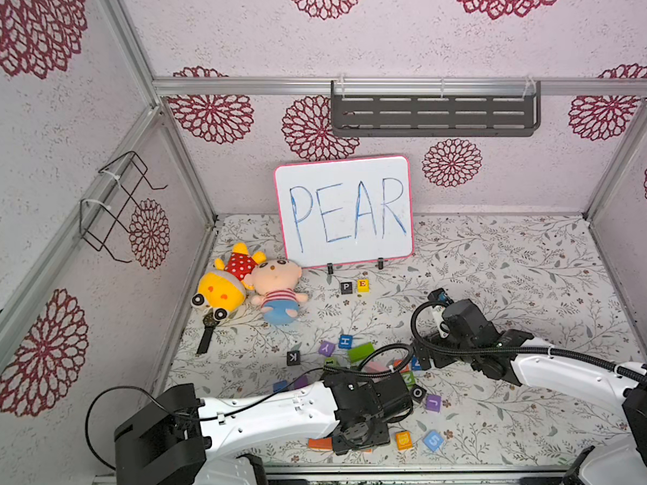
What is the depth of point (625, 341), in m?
0.970
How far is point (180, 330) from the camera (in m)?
1.010
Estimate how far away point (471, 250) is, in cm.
115.6
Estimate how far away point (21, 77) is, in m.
0.622
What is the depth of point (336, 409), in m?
0.545
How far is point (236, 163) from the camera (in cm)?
113.0
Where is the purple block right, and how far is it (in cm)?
(434, 403), 86.7 cm
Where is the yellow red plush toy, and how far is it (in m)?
(222, 290), 0.984 m
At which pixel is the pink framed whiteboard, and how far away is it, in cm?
(346, 210), 106.2 cm
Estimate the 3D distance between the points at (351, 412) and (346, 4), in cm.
78.5
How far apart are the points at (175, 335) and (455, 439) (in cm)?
71.7
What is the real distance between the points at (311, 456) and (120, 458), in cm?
43.4
